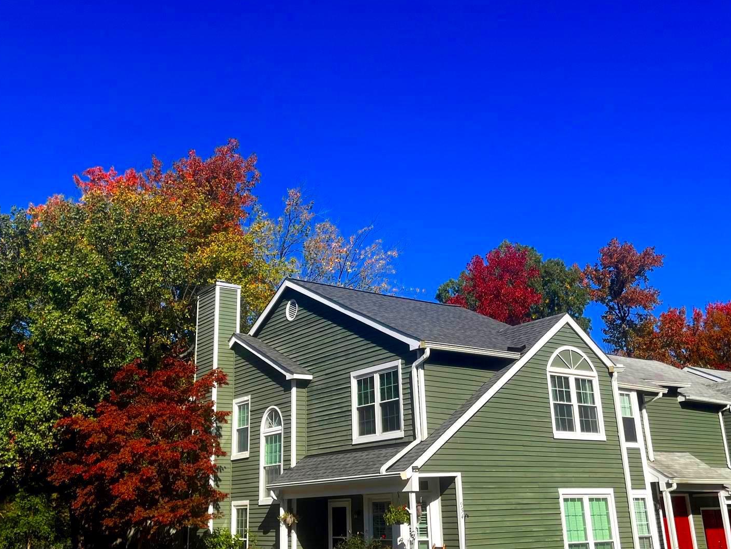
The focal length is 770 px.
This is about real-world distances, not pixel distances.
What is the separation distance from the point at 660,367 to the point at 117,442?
20646 mm

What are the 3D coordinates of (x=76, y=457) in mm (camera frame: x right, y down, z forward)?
(-8298, 5223, 22139)

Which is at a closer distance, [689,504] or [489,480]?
[489,480]

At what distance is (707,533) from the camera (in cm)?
2593

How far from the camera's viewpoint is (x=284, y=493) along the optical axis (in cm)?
2085

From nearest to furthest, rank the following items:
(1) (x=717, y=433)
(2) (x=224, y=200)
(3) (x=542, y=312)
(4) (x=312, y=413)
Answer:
(4) (x=312, y=413)
(1) (x=717, y=433)
(2) (x=224, y=200)
(3) (x=542, y=312)

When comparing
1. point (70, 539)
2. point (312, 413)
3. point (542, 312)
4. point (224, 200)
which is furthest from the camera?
point (542, 312)

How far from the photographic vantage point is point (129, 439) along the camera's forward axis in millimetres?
20985

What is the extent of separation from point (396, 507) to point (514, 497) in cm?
309

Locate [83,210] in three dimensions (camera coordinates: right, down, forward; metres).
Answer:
(-11.06, -2.51, 29.69)

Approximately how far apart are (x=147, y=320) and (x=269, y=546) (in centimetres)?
986

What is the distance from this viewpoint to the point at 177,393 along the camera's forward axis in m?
22.4

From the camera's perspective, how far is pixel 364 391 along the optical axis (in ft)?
68.6

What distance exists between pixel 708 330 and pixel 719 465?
29645mm

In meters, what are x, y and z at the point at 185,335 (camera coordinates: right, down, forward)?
(-7.51, 2.55, 32.07)

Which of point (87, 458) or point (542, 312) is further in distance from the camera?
point (542, 312)

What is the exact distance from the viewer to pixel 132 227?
28.2m

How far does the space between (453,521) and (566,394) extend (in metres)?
5.57

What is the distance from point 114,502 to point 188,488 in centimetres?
219

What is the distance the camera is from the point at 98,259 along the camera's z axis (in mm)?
25717

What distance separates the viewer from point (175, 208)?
35.0 meters

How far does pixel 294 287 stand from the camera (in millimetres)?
24130
